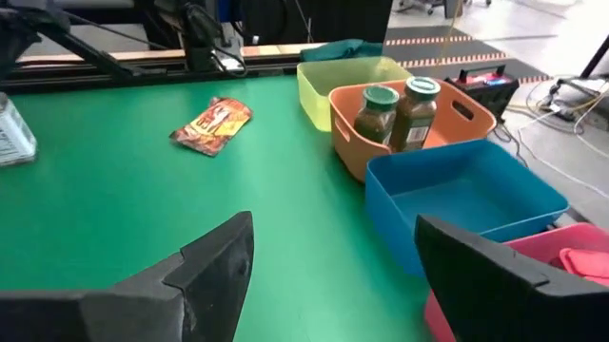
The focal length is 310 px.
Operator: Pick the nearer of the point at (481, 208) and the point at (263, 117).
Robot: Going with the point at (481, 208).
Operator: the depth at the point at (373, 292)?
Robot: Roughly 0.299 m.
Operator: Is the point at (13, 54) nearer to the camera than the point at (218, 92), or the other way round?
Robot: The point at (13, 54), I think.
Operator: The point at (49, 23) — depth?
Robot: Depth: 0.340 m.
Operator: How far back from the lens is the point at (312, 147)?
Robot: The depth is 0.470 m.
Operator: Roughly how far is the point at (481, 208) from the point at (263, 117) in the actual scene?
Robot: They're about 0.356 m apart.
